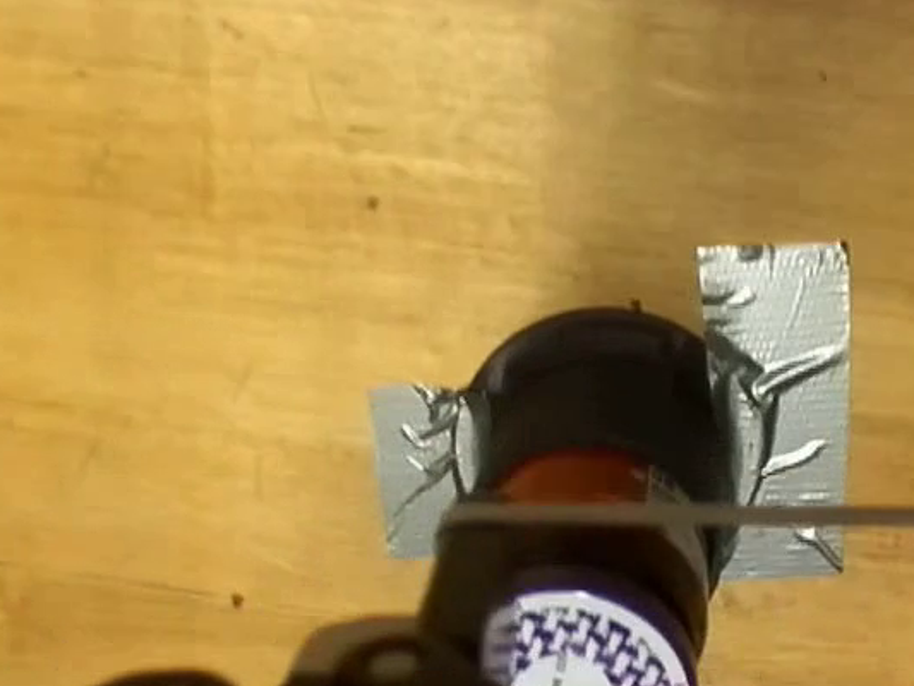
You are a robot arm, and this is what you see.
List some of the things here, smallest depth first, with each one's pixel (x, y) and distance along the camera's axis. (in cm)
1. silver duct tape: [777, 318]; 42.2 cm
2. silver duct tape: [424, 436]; 44.9 cm

